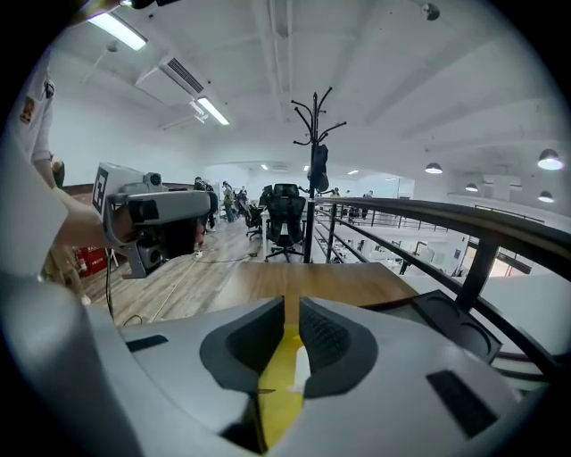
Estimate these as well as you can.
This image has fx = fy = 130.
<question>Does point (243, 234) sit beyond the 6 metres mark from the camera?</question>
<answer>Nope</answer>
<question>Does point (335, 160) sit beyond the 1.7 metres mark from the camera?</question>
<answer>Yep</answer>
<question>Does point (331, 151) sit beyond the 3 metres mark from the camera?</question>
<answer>Yep</answer>
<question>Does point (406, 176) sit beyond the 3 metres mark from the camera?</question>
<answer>Yep</answer>
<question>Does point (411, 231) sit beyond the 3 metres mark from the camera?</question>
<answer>Yep</answer>
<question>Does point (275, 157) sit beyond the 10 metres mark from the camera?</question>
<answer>Nope</answer>
